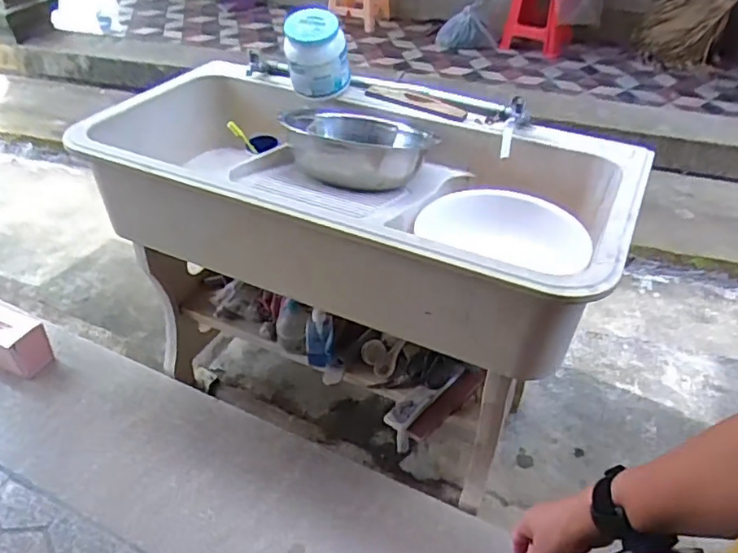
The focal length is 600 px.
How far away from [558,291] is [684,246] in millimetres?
1980

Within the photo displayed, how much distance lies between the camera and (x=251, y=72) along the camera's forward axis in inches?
60.51

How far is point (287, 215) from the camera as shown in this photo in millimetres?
1056

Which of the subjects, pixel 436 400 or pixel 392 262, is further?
pixel 436 400

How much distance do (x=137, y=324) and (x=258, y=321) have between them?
2.787 ft

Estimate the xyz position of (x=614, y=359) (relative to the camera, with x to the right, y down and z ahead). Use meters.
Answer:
(0.766, 0.257, 1.901)

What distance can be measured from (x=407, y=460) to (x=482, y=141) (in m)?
0.839

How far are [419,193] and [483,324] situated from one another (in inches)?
15.55

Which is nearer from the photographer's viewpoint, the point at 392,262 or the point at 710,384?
the point at 392,262

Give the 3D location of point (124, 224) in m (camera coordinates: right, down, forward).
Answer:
(-0.545, -0.117, 1.327)

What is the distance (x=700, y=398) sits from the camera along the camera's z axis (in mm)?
1790

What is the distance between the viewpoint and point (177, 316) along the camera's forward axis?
1.625 m

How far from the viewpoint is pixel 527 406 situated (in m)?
1.738

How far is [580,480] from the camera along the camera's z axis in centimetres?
148.8

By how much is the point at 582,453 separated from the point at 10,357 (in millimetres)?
1585

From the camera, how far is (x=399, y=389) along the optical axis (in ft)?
4.610

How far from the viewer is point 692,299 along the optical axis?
230.8cm

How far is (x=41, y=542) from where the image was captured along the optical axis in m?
1.308

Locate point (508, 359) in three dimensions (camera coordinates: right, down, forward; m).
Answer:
(0.250, 0.149, 1.094)

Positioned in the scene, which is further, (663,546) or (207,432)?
(207,432)

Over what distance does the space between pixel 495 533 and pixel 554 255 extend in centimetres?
64.1

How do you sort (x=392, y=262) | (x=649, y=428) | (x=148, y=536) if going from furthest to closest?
(x=649, y=428) → (x=148, y=536) → (x=392, y=262)

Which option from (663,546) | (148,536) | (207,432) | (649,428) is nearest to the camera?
(663,546)
